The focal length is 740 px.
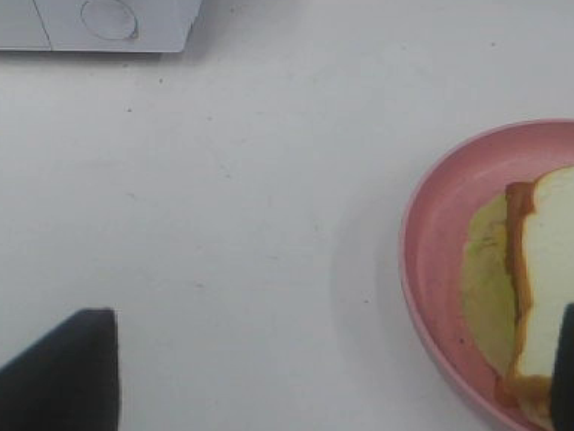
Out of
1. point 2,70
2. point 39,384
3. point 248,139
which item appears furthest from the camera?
point 2,70

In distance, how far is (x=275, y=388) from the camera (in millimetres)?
385

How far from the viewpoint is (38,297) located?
0.428 metres

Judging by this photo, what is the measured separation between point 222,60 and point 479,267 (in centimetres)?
25.5

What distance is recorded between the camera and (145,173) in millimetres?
479

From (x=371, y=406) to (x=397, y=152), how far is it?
17.2cm

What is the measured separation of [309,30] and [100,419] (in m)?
0.479

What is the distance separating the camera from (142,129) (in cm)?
50.4

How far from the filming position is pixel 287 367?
0.391m

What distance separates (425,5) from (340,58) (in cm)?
9.3

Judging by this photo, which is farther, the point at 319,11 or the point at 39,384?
the point at 319,11

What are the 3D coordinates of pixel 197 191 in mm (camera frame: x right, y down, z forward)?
(-55, -15, 467)

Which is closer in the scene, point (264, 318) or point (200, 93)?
point (264, 318)

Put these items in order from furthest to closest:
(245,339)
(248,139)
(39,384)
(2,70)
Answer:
(2,70)
(248,139)
(245,339)
(39,384)

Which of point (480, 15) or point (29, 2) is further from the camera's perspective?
point (480, 15)

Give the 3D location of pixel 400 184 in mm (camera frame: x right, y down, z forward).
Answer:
(71, -20, 461)

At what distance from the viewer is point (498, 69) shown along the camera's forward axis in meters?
0.522

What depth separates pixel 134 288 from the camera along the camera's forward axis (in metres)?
0.427

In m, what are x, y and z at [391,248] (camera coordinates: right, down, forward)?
(0.061, 0.019, 0.432)

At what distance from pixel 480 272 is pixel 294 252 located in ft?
0.353

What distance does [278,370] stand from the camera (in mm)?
390

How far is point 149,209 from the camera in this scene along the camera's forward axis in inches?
18.15

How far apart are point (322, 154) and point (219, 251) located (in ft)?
0.316
